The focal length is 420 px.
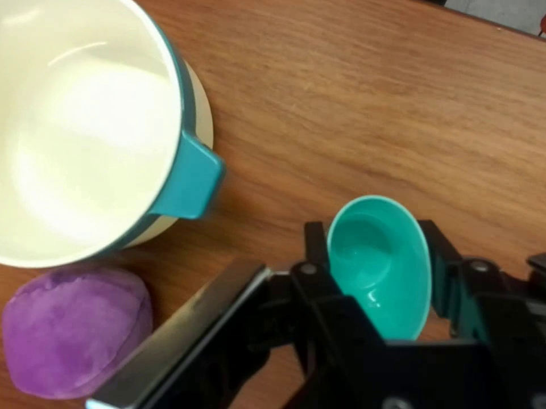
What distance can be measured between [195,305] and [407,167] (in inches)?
5.63

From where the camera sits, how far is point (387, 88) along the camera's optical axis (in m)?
0.214

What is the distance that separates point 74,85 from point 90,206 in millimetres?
69

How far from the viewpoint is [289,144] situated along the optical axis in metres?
0.222

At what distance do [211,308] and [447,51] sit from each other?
7.09 inches

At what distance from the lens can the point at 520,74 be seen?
203 mm

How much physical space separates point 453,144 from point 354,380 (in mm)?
167

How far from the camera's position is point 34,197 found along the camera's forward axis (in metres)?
0.235

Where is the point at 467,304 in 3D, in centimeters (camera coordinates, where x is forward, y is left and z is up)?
(10.7, -5.2, -2.6)

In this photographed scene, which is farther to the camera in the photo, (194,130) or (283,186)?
(283,186)

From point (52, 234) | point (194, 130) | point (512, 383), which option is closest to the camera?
point (512, 383)

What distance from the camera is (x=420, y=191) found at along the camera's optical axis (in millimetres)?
210

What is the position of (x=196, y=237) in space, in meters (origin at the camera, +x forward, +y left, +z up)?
(0.231, 0.041, -0.018)

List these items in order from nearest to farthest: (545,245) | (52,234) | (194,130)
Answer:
(194,130)
(545,245)
(52,234)

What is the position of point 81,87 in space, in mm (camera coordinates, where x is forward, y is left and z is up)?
(243, 107, 66)

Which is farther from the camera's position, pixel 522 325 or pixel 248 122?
pixel 248 122

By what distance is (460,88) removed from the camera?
0.681ft

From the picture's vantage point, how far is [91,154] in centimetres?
24.2

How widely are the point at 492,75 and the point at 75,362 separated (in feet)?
0.777

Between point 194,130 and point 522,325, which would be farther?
point 194,130

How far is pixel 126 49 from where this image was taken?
0.236 metres

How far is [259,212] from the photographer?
0.225 metres

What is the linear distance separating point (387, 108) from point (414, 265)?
0.089 meters
